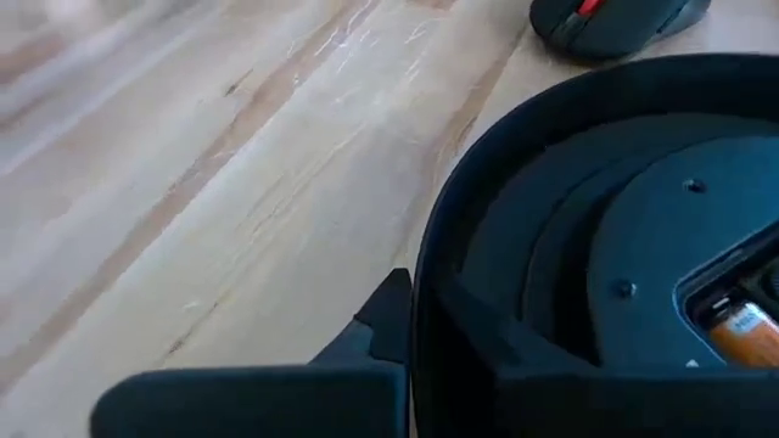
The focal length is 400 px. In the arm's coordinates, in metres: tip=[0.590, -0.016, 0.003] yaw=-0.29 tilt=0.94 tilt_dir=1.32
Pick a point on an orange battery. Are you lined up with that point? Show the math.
Orange battery: at (743, 326)
Where the gripper would land if it went straight down: (423, 314)
Gap right in the picture ~ 0.072 m
Gap up in the picture ~ -0.015 m
Picture right, in the arm's axes = (cos(yaw), sin(yaw)) = (cos(-0.29), sin(-0.29)) = (0.958, -0.286)
Picture up, in the arm's axes = (-sin(yaw), cos(yaw)) = (0.286, 0.958)
Move = gap right * picture right + gap up * picture up = 0.072 * (0.958, -0.286) + (-0.015) * (0.286, 0.958) = (0.065, -0.035) m
New position = tip + move = (0.590, -0.016) + (0.065, -0.035) = (0.655, -0.051) m
Length of the move = sqrt(0.065**2 + (-0.035)**2) = 0.074 m
Lined up (within 0.02 m)? 0.074 >= 0.02, so no
